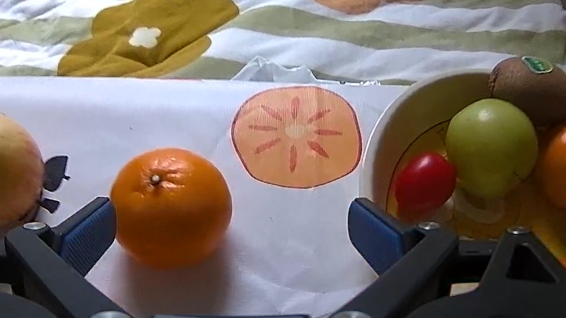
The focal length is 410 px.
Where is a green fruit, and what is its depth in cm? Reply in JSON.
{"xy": [491, 141], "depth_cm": 18.2}
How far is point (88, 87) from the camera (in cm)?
29.9
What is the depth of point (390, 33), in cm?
60.4
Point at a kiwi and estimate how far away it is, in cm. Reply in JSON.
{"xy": [531, 84], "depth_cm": 18.9}
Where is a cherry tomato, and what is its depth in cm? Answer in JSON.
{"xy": [426, 181], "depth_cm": 19.2}
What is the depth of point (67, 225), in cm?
10.1
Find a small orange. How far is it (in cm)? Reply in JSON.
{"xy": [173, 203], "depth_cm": 17.7}
